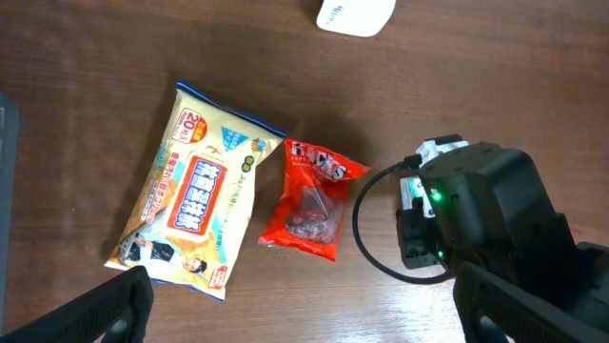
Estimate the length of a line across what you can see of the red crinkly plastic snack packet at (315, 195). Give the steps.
Actual span ≈ 12.4 cm
Edges: (301, 250), (328, 149)
Apparent span = sqrt((328 - 301)^2 + (250 - 149)^2) = 105 px
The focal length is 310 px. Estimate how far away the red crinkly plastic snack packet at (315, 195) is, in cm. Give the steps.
Distance from the camera = focal length * actual span / apparent span = 310 * 12.4 / 105 = 36.6 cm
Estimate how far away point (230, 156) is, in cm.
35.6
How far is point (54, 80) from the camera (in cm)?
34.3
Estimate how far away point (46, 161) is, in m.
0.339
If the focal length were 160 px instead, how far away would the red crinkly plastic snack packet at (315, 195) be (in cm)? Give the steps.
Distance from the camera = focal length * actual span / apparent span = 160 * 12.4 / 105 = 18.9 cm
